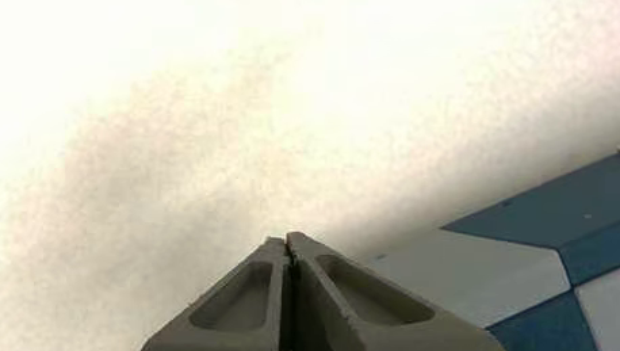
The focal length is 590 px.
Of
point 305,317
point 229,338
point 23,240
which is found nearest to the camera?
point 229,338

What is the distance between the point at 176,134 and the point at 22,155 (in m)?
0.058

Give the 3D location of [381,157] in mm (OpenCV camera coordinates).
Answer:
(27, -7, 234)

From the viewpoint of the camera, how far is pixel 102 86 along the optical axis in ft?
0.705

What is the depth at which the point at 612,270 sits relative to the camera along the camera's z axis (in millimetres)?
154

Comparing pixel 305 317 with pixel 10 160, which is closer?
pixel 305 317

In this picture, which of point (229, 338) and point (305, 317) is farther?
point (305, 317)

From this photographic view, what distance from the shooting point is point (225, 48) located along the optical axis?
22.4 cm

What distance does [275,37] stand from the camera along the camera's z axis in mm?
228

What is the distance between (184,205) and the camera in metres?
0.219

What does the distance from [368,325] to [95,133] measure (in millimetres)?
158

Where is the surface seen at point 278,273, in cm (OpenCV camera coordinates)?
(-0.6, 1.9, 11.3)

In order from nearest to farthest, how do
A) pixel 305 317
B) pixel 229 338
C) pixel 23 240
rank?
pixel 229 338, pixel 305 317, pixel 23 240

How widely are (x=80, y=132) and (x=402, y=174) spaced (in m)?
0.125

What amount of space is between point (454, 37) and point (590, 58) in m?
0.059

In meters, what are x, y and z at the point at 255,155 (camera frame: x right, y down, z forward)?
(-0.021, -0.008, 0.225)

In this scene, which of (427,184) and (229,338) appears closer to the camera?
(229,338)

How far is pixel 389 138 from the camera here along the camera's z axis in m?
0.235

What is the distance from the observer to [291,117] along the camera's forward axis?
228 mm

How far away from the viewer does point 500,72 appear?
244 millimetres

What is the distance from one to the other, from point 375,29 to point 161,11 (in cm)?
8.4

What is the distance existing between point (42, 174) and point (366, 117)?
126 millimetres

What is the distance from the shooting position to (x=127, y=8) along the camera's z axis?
21.7 cm
